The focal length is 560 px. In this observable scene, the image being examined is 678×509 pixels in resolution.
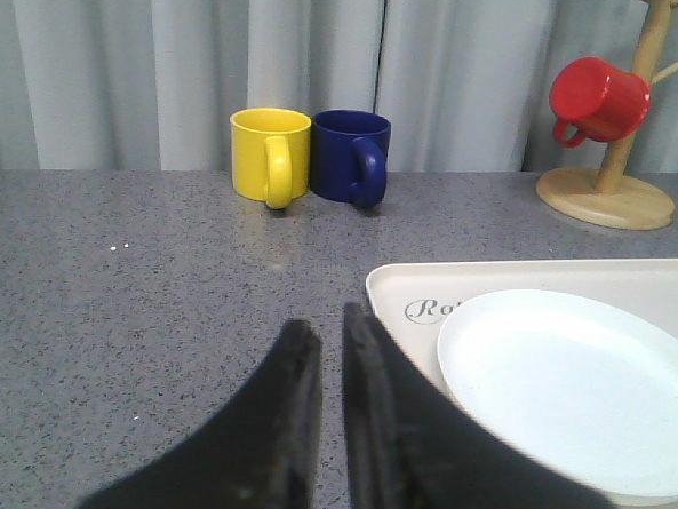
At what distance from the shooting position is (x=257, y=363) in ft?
1.280

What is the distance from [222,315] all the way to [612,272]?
0.351 metres

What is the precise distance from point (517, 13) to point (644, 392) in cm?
43.8

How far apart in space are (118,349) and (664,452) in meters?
0.355

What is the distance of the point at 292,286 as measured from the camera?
1.561 feet

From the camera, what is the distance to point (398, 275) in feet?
1.614

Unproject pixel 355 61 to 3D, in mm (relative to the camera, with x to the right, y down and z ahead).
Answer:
(18, -221, 633)

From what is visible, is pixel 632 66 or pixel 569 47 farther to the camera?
pixel 569 47

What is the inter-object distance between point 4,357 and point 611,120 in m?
0.561

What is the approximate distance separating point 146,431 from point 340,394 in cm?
12.1

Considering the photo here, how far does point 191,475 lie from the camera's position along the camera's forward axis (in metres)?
0.064

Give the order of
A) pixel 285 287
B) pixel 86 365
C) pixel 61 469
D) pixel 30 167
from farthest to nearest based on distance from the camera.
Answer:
pixel 30 167 > pixel 285 287 > pixel 86 365 > pixel 61 469

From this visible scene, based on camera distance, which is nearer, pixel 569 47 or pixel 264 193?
pixel 264 193

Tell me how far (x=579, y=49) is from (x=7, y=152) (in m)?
0.704

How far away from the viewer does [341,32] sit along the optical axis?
61.9 cm

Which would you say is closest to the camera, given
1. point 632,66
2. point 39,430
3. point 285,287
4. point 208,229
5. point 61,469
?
point 61,469

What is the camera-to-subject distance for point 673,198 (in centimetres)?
69.2

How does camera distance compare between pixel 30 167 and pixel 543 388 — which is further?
pixel 30 167

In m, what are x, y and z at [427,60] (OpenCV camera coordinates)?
(0.103, -0.228, 0.650)

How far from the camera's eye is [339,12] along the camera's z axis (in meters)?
0.610

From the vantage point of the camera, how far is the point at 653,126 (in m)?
0.741

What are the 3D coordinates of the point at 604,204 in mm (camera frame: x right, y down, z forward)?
(297, -57, 635)

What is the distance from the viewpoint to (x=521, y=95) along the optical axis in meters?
0.679
